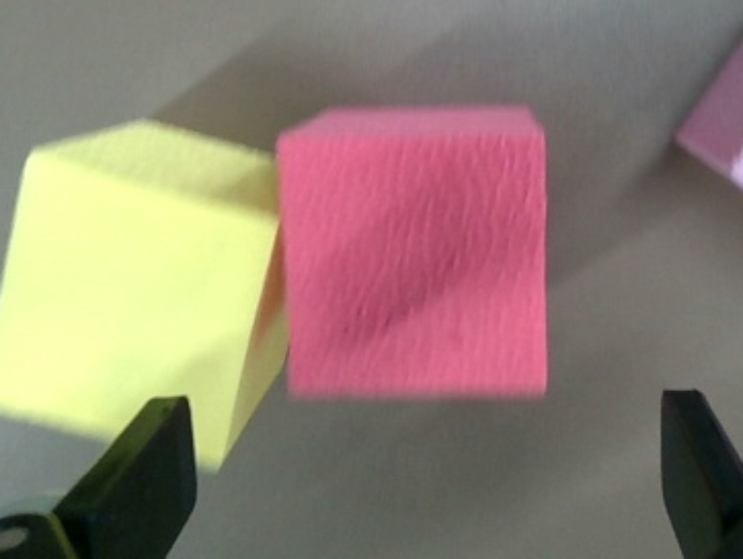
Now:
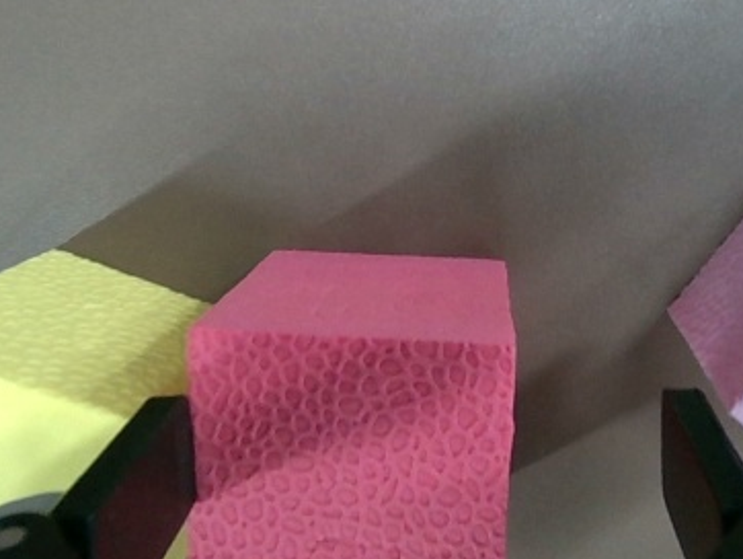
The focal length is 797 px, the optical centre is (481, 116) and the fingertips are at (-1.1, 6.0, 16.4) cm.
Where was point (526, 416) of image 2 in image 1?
[559, 238]
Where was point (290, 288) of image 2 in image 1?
[359, 114]
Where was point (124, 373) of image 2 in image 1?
[229, 190]
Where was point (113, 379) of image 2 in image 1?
[222, 191]
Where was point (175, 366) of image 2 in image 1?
[264, 189]
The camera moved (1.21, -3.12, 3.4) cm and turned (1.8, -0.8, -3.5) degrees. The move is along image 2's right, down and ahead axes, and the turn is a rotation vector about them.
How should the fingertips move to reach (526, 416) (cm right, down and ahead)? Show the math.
Same point in image 1: (559, 238)
Lens distortion: small
With the camera's turn undone = (559, 238) rotated by (-1.8, 0.8, 3.5) degrees = (562, 269)
Shift in y = 269 - 416 = -147 px
Pixels from centre = 269 - 116 = 153 px
Depth = (focal length * move down - pixels from centre * move ahead) / shift = (797 * (-3.12) - 153 * 3.4) / (-147) = (-2486.64 - 520.2) / (-147) = -3006.84 / (-147) = 20.5 cm
Right of the camera = (x - centre x) * depth / focal length = (526 - 481) * 20.5 / 797 = 1.2 cm
Down from the camera = (y - centre y) * depth / focal length = (416 - 116) * 20.5 / 797 = 7.7 cm
Offset = (right, down, depth) - fingertips = (1.2, 7.7, 20.5) - (-1.1, 6.0, 16.4) = (2.3, 1.7, 4.1) cm
Between the fingers? no
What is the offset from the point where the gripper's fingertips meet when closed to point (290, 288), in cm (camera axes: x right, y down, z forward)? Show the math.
Same point in image 1: (359, 114)
Lens distortion: small
With the camera's turn undone = (359, 114) rotated by (-1.8, 0.8, 3.5) degrees = (370, 132)
Shift in y = 132 - 288 = -156 px
Pixels from centre = 132 - 116 = 16 px
Depth = (focal length * move down - pixels from centre * move ahead) / shift = (797 * (-3.12) - 16 * 3.4) / (-156) = (-2486.64 - 54.4) / (-156) = -2541.04 / (-156) = 16.3 cm
Right of the camera = (x - centre x) * depth / focal length = (290 - 481) * 16.3 / 797 = -3.9 cm
Down from the camera = (y - centre y) * depth / focal length = (288 - 116) * 16.3 / 797 = 3.5 cm
Offset = (right, down, depth) - fingertips = (-3.9, 3.5, 16.3) - (-1.1, 6.0, 16.4) = (-2.8, -2.5, -0.1) cm
Between the fingers? no
